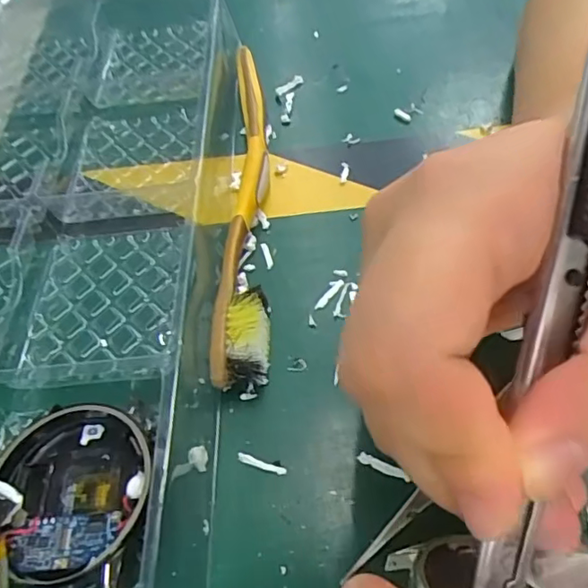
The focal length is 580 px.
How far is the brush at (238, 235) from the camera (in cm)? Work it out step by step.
Opposite edges: (251, 53), (221, 389)
True size parallel to the image plane ≈ 12.8 cm
Apparent size = √((251 - 221)² + (389 - 53)²) = 337 px
Distance from the camera = focal length × true size / apparent size = 580 × 12.8 / 337 = 22.0 cm
